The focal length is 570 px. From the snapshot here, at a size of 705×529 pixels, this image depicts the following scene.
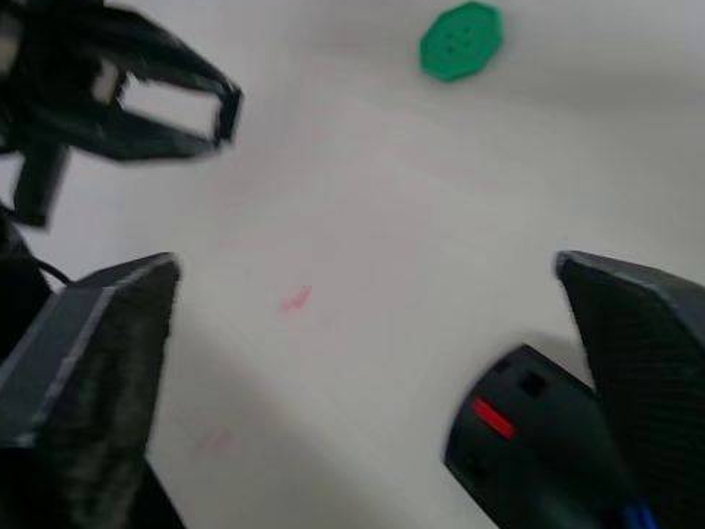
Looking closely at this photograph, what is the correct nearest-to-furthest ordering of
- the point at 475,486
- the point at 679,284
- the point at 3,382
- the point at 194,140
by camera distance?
the point at 3,382 < the point at 679,284 < the point at 194,140 < the point at 475,486

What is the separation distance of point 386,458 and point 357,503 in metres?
0.024

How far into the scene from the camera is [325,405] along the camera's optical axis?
10.94 inches

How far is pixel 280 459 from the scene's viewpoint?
0.283 meters

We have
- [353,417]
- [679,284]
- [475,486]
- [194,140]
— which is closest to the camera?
[679,284]

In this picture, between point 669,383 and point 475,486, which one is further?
point 475,486

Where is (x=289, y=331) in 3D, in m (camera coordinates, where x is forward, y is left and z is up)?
(0.305, 0.035, -0.036)

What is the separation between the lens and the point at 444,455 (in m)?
0.224

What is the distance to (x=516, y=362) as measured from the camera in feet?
0.712

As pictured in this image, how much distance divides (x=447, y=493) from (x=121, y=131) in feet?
0.603

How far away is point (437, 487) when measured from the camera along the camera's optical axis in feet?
0.774

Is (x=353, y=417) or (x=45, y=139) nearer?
(x=45, y=139)

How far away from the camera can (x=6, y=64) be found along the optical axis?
0.158m

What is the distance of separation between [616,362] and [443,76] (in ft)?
0.765

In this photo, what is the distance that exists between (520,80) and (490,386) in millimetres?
147

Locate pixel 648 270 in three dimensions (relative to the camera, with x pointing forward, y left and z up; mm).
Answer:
(87, -44, -1)

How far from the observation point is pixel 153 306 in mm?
84

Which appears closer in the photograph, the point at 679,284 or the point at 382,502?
the point at 679,284

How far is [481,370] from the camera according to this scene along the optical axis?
9.46 inches

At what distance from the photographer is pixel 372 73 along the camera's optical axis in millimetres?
325

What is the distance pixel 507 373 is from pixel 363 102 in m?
0.178

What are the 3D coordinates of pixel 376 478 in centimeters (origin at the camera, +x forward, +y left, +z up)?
(25.2, -1.0, -9.4)

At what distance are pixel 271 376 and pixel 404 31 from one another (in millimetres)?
209
